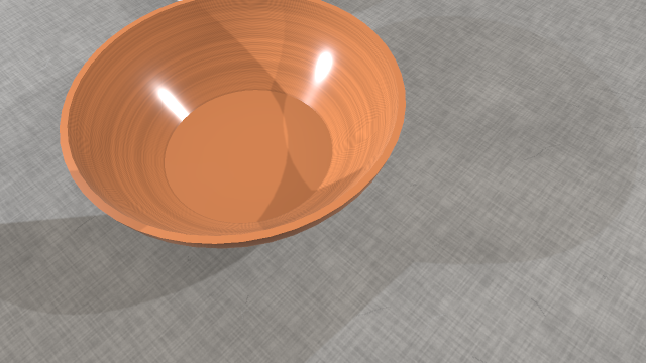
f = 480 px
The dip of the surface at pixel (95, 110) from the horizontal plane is 63 degrees.
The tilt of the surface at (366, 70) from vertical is 30 degrees.
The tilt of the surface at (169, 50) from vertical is 33 degrees.
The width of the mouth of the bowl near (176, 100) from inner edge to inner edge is 15.9 cm.
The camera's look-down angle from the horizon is 56 degrees.
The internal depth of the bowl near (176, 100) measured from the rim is 4.7 cm.
